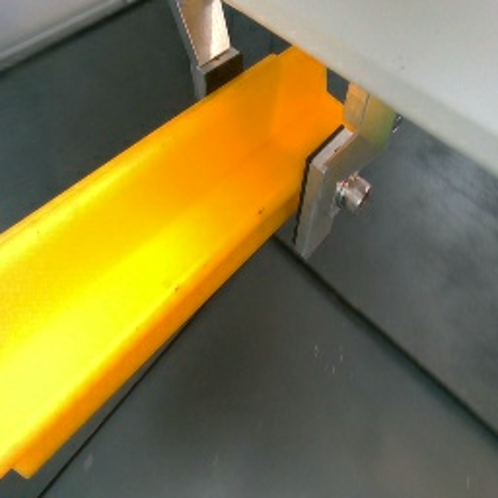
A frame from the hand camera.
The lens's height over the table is 288 mm.
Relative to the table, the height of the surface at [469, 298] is 55 mm.
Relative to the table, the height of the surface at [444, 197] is 90 mm.
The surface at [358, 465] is 0 mm above the table.
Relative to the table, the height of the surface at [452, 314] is 43 mm.
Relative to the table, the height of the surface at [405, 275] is 45 mm.
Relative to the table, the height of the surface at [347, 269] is 27 mm.
